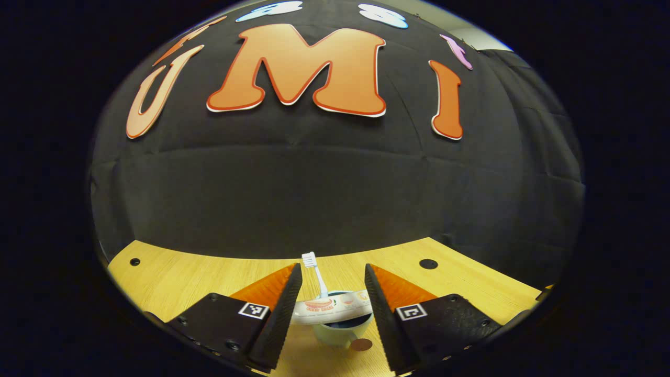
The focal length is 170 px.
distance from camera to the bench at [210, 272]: 281 mm
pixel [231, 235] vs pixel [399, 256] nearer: Pixel [231, 235]
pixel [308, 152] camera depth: 316 mm
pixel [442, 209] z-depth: 493 mm
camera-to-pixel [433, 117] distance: 358 mm
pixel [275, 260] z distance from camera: 389 mm
